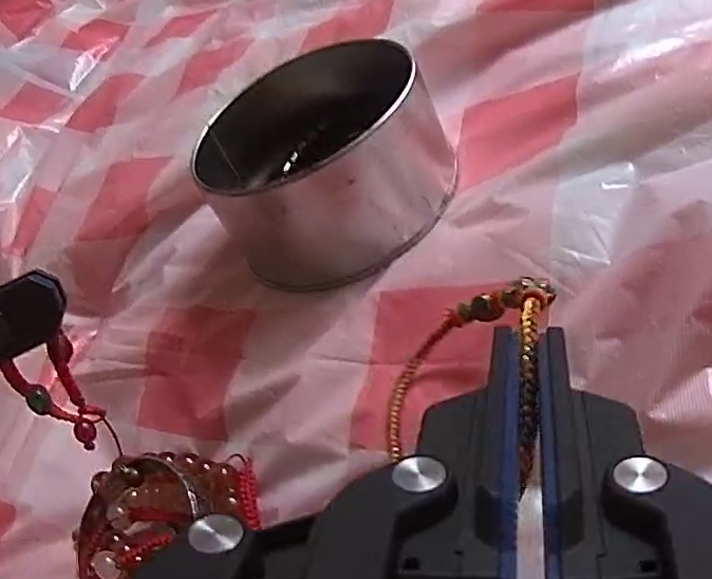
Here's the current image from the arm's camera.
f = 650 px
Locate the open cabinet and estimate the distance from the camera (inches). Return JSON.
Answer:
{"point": null, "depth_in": null}
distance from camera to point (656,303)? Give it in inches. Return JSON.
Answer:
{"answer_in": 6.1}
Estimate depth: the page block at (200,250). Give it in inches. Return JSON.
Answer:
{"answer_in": null}
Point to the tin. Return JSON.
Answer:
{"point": [337, 221]}
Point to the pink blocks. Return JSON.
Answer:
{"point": null}
